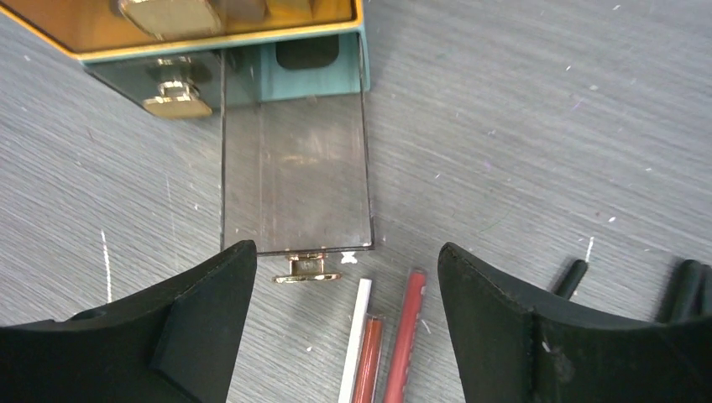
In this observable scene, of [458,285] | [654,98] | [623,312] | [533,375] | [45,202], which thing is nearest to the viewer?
[533,375]

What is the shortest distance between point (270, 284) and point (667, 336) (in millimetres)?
224

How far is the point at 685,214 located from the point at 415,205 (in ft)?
0.553

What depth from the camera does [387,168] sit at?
0.251 meters

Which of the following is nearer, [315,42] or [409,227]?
[409,227]

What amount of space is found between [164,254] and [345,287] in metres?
0.132

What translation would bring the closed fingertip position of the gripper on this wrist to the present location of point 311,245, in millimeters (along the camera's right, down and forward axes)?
(-24, 9, 97)

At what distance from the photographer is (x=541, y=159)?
0.790 ft

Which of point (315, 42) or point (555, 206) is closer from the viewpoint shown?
point (555, 206)

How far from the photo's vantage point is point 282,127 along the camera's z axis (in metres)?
0.264

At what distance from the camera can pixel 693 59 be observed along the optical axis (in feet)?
0.798

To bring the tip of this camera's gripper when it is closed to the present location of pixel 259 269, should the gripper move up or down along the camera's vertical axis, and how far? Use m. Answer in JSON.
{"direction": "down", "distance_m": 0.025}

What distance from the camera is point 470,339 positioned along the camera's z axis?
0.359 feet

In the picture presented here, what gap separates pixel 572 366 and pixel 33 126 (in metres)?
0.380

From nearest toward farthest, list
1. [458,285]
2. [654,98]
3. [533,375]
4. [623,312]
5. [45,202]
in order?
[533,375], [458,285], [623,312], [654,98], [45,202]

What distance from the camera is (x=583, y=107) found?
245mm

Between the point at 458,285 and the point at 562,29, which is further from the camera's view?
the point at 562,29

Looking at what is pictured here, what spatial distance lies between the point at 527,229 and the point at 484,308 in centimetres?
15.6

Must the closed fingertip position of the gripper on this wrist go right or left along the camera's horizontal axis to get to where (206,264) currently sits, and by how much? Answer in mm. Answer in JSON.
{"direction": "left", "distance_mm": 44}

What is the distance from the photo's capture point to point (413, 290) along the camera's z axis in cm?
22.5

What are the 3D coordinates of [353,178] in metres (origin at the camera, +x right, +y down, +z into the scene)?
(0.002, -0.019, 0.252)

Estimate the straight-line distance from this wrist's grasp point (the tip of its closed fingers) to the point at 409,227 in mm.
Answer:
101

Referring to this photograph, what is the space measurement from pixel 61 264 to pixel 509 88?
0.346m

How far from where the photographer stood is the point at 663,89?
0.241 metres

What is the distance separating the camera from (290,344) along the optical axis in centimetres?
23.6

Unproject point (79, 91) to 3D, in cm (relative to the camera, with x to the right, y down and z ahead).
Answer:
(-21.9, -9.2, 28.8)

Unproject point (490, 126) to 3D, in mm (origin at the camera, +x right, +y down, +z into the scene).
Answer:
(96, -55, 249)
